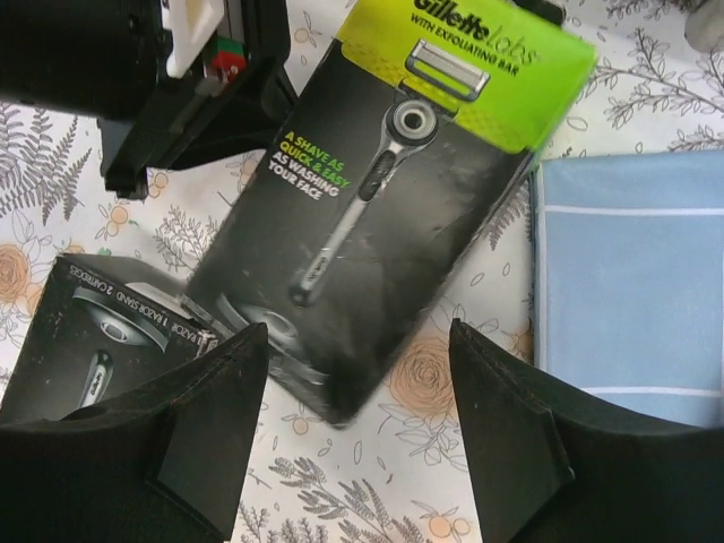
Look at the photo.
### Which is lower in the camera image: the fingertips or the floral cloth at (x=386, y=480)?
the floral cloth at (x=386, y=480)

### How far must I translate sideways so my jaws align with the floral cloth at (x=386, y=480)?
0.014 m to the right

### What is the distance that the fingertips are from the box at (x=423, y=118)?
0.092 m

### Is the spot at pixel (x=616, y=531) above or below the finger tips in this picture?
below

